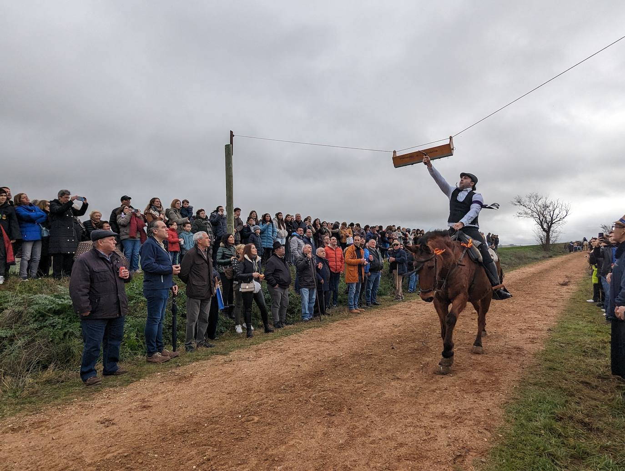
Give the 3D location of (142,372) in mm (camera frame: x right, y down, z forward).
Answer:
(-3009, 2425, 5977)

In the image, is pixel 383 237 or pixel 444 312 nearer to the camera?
pixel 444 312

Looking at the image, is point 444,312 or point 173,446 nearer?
point 173,446

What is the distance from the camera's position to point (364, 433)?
12.2 feet

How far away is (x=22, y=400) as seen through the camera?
4.81 m

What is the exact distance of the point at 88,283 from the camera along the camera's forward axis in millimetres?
5418

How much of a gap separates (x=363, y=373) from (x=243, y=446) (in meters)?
2.55

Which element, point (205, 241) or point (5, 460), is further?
point (205, 241)

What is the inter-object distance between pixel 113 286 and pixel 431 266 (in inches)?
211

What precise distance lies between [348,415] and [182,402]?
7.51 ft

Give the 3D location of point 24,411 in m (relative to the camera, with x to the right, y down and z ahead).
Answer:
(-3.81, 2.33, 4.47)

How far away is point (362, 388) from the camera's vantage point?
16.1ft

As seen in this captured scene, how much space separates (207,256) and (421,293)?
15.4 feet

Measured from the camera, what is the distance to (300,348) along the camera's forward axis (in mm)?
7262

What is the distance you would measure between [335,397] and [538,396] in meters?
2.69

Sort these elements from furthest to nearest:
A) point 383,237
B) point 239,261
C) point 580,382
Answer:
point 383,237
point 239,261
point 580,382

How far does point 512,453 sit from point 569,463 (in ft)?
1.56

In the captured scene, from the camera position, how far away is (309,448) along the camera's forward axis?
347 centimetres

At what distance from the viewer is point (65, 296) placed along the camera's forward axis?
7547 mm

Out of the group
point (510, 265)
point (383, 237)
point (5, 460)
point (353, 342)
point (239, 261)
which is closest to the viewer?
point (5, 460)

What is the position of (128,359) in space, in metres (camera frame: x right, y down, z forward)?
(-3.70, 2.49, 6.79)

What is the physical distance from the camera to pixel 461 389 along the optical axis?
4.80 meters

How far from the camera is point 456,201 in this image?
22.2 ft
